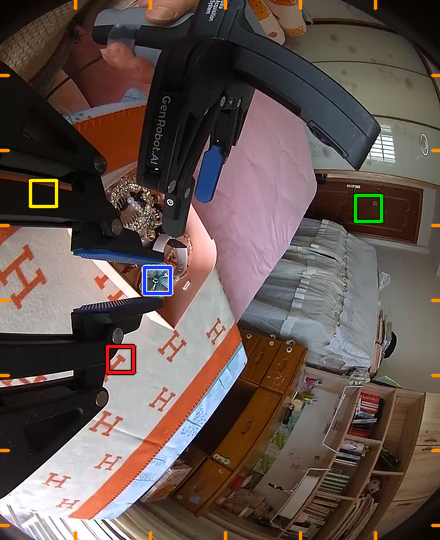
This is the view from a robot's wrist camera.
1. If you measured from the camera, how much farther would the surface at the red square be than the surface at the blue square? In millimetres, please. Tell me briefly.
About 123mm.
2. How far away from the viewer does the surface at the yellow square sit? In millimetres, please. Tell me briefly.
42mm from the camera.
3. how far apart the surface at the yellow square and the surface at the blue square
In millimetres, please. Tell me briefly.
roughly 88mm
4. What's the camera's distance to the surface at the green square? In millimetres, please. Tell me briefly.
Close to 2251mm.
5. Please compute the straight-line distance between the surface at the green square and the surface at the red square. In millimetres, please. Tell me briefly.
3409mm
